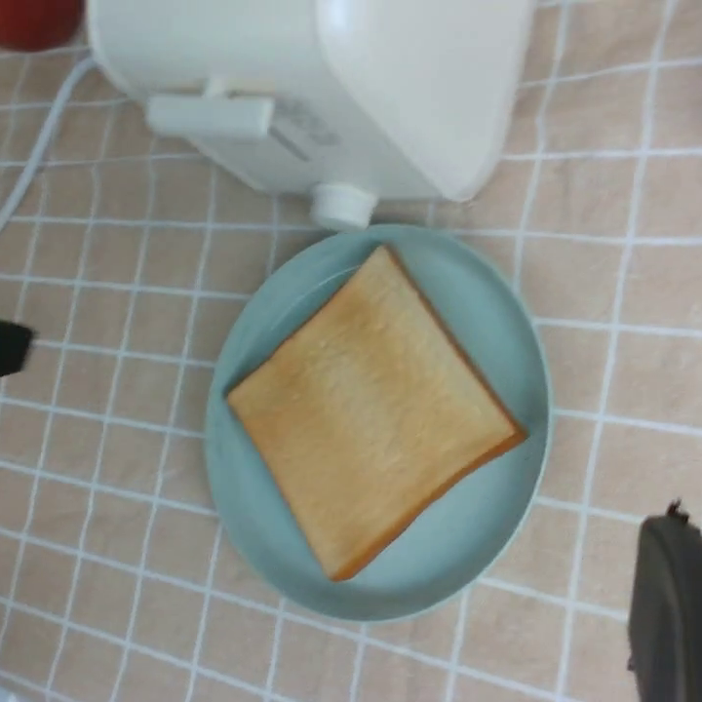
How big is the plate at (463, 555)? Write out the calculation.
True span ≈ 19.2 cm
Opposite edges: (333, 617), (422, 228)
Span in pixels = sqrt((422 - 333)^2 + (617 - 228)^2) = 399 px
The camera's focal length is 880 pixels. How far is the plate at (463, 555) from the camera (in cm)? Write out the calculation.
Distance from the camera = focal length * true span / span in pixels = 880 * 19.2 / 399 = 42.3 cm
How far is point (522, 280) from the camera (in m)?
0.414
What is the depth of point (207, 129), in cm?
33.2
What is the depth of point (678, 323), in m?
0.377
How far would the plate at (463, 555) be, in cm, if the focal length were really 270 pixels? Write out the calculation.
Distance from the camera = focal length * true span / span in pixels = 270 * 19.2 / 399 = 13.0 cm
